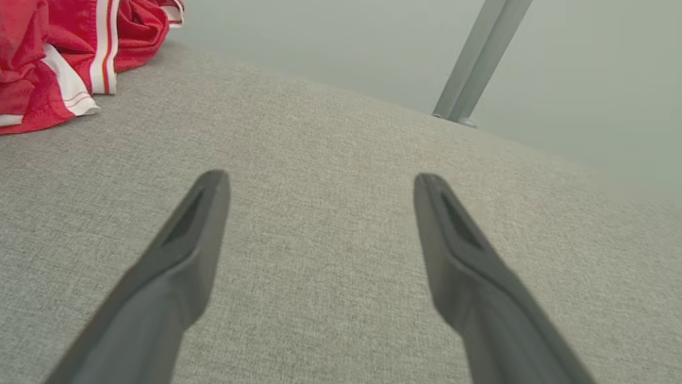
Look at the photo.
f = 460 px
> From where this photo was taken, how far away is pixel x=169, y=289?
2.9 inches
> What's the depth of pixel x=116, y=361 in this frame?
2.4 inches
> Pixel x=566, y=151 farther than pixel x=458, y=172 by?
19.3 inches
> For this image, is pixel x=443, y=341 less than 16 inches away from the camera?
yes
